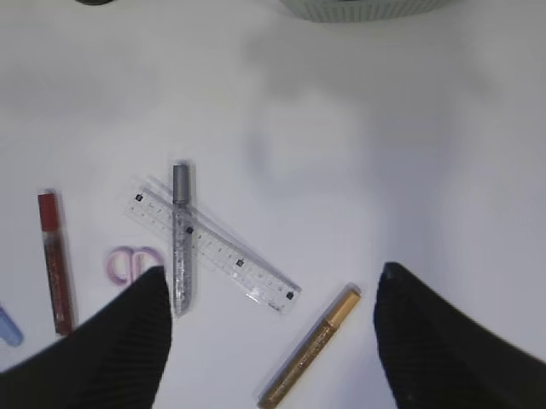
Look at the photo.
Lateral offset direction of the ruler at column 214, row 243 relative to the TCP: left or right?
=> left
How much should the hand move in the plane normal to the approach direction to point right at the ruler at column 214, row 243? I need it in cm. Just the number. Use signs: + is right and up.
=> (-4.4, -11.5)
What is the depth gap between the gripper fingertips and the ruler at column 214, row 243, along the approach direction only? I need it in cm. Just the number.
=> 20.4
